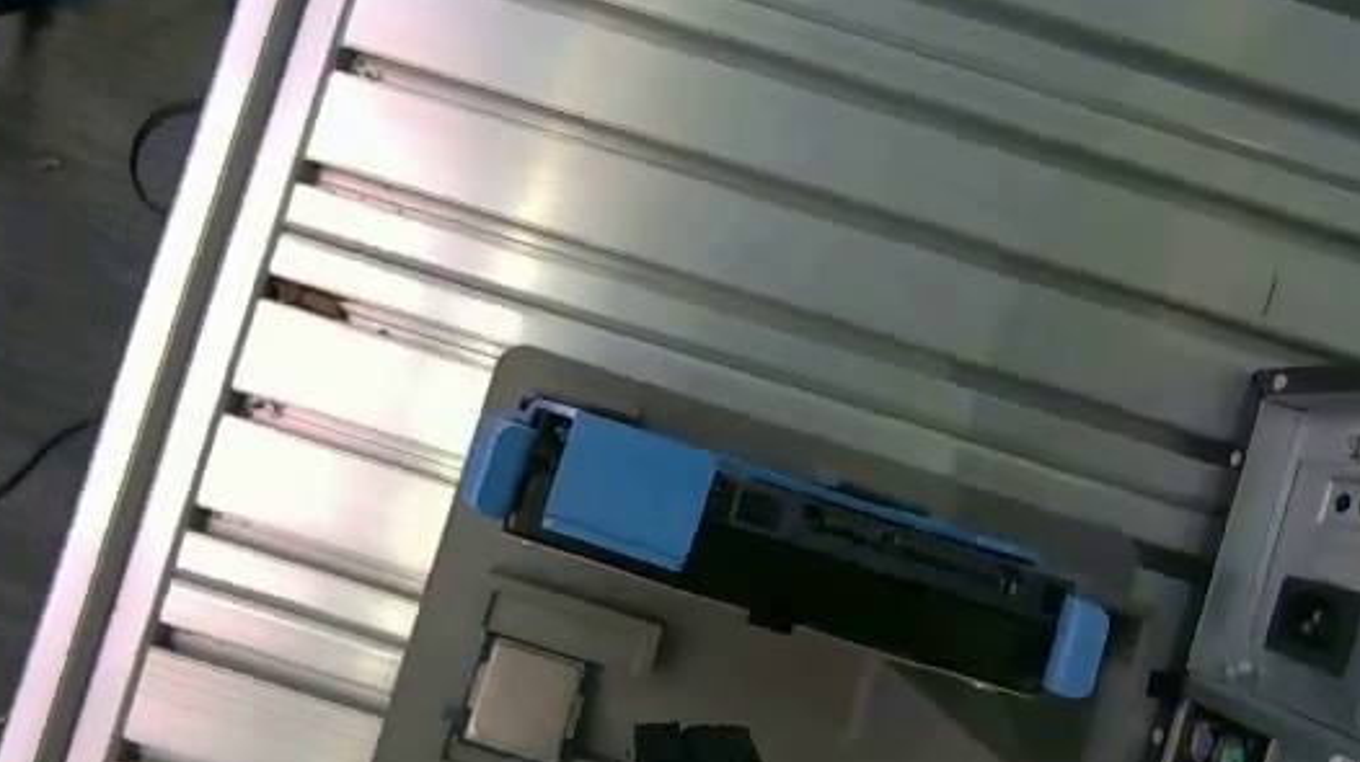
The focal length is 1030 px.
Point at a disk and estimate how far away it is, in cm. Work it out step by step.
Pixel: (782, 538)
Edges: (474, 449), (1099, 653)
Size in the image = √((1099 − 474)² + (653 − 449)²) = 657 px
Physical size ≈ 11.1 cm
Distance = focal length × physical size ÷ size in the image = 1030 × 11.1 ÷ 657 = 17.4 cm
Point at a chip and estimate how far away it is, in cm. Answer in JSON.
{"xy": [518, 701], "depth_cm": 31.8}
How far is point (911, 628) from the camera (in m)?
0.183
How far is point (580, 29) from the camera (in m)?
0.344
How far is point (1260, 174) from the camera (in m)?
0.343
